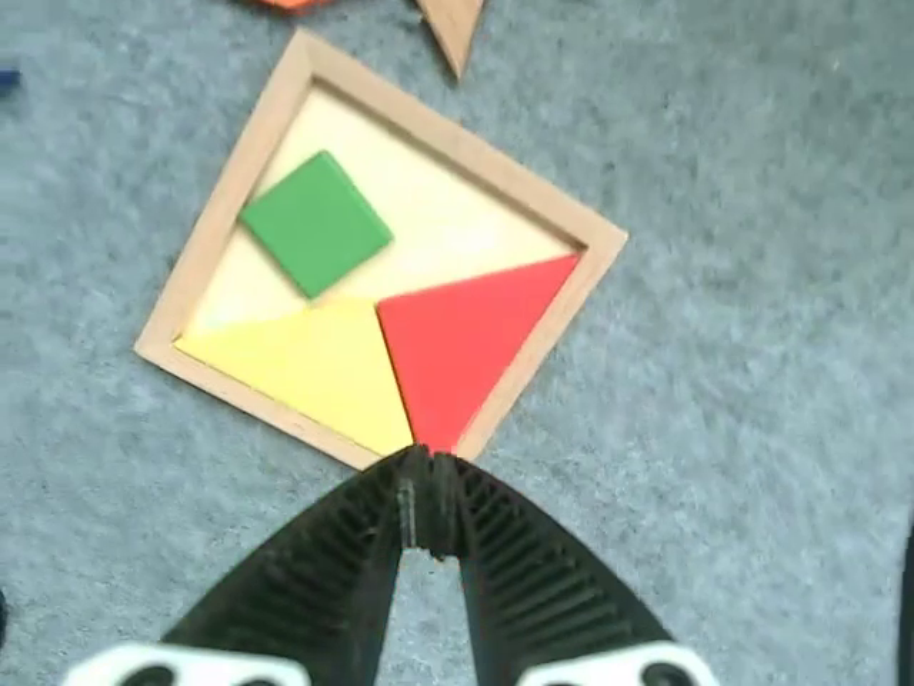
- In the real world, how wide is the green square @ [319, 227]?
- 35 mm
